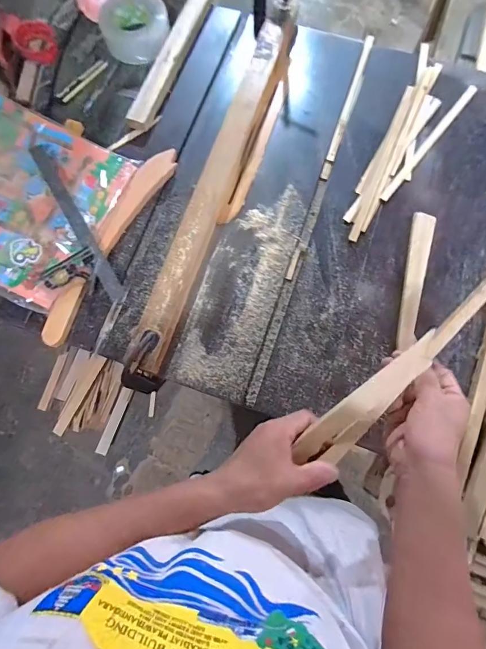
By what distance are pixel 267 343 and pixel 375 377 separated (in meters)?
0.24

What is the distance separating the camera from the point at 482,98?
2.339 ft

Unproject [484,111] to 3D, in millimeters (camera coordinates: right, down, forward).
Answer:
(454, -402, 706)

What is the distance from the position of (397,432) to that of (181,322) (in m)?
0.37

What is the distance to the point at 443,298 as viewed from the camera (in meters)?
0.62

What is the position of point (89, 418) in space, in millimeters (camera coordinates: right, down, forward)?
(-576, 350, 1415)

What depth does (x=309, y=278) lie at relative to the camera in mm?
643

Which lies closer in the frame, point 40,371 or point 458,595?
point 458,595

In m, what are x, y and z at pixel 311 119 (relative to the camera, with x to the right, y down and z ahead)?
(0.131, -0.394, 0.724)

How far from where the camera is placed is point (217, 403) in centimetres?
145.8

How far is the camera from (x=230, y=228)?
26.14 inches

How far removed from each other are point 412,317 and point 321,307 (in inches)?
5.70

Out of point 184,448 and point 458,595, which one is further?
point 184,448

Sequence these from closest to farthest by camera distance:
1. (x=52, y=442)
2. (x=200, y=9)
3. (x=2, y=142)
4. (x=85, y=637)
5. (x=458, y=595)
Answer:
(x=85, y=637), (x=458, y=595), (x=2, y=142), (x=200, y=9), (x=52, y=442)

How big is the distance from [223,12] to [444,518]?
951mm

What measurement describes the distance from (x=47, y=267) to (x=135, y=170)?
0.760ft

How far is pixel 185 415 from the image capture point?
1458 millimetres

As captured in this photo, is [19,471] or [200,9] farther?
[19,471]

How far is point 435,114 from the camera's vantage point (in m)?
0.71

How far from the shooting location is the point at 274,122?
2.355 ft

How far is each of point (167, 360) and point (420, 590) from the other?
17.16 inches

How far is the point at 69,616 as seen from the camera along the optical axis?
0.25 m

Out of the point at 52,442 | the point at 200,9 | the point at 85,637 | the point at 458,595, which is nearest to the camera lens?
the point at 85,637
